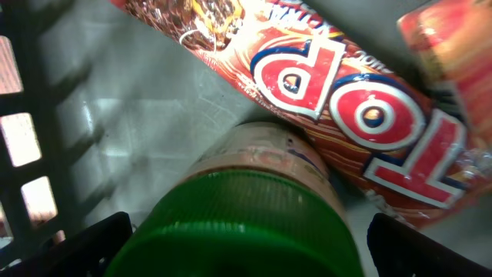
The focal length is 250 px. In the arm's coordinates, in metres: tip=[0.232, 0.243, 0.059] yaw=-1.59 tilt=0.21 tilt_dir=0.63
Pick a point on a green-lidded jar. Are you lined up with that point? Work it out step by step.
Green-lidded jar: pixel (243, 222)
Spot straight below the gripper: (255, 180)
Offset right in the picture: about 0.004 m
Offset up in the picture: about 0.030 m, after correcting for the viewing angle (in raw pixels, the point is below the landing spot)
Picture right, in the arm's axes = (cos(yaw), sin(yaw)) = (cos(-1.59), sin(-1.59)) = (-0.019, -1.000)
Picture up, in the arm's axes = (-sin(yaw), cos(yaw)) = (1.000, -0.019)
Move = offset right * picture right + offset up * picture up = 0.004 * (-0.019, -1.000) + 0.030 * (1.000, -0.019) = (0.030, -0.005) m
Goal = tip + move = (0.232, 0.243) + (0.030, -0.005) = (0.262, 0.238) m
Length of the move = sqrt(0.030^2 + (-0.005)^2) = 0.030 m
Lined up (within 0.02 m)? 0.030 >= 0.02, so no
